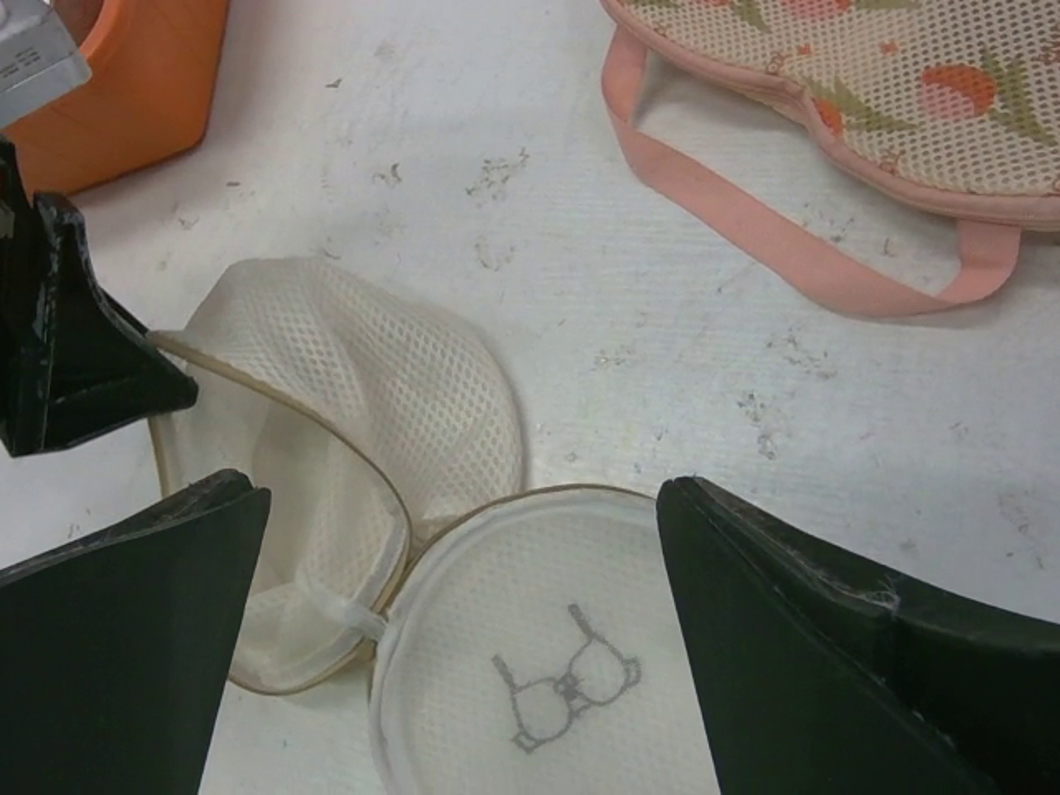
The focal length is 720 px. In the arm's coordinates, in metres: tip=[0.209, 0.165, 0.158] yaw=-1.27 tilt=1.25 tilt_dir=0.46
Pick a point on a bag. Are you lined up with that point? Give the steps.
Bag: pixel (991, 106)
Where the gripper would land if lowered vertically: (634, 565)
Gap right in the picture ≈ 0.145 m
Gap up in the picture ≈ 0.143 m
Picture right, in the arm's axes = (cos(yaw), sin(yaw)) = (cos(-1.27), sin(-1.27)) = (0.296, -0.955)
Picture up, in the arm's axes = (-sin(yaw), cos(yaw)) = (0.955, 0.296)
Move = gap right × picture right + gap up × picture up = 0.145 × (0.296, -0.955) + 0.143 × (0.955, 0.296) = (0.179, -0.096) m
New position = tip + move = (0.209, 0.165) + (0.179, -0.096) = (0.388, 0.069) m
Distance to move = √(0.179² + (-0.096)²) = 0.203 m
Lined up (within 0.02 m)? 0.203 ≥ 0.02, so no
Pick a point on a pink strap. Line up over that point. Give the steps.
Pink strap: pixel (830, 277)
Where the gripper would land if lowered vertically: (634, 565)
Gap right in the picture ≈ 0.089 m
Gap up in the picture ≈ 0.107 m
Picture right, in the arm's axes = (cos(yaw), sin(yaw)) = (cos(-1.27), sin(-1.27)) = (0.296, -0.955)
Picture up, in the arm's axes = (-sin(yaw), cos(yaw)) = (0.955, 0.296)
Move = gap right × picture right + gap up × picture up = 0.089 × (0.296, -0.955) + 0.107 × (0.955, 0.296) = (0.129, -0.053) m
New position = tip + move = (0.209, 0.165) + (0.129, -0.053) = (0.338, 0.112) m
Distance to move = √(0.129² + (-0.053)²) = 0.139 m
Lined up to begin with (within 0.02 m)? 0.139 ≥ 0.02, so no
